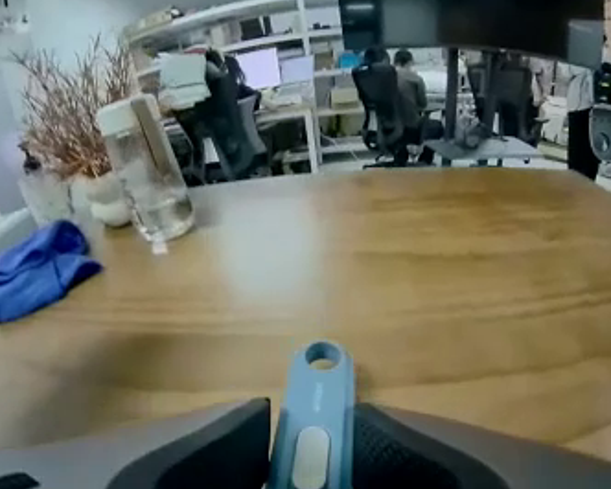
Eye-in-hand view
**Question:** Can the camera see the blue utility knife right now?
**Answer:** yes

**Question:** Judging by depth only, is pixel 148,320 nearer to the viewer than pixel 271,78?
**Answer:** yes

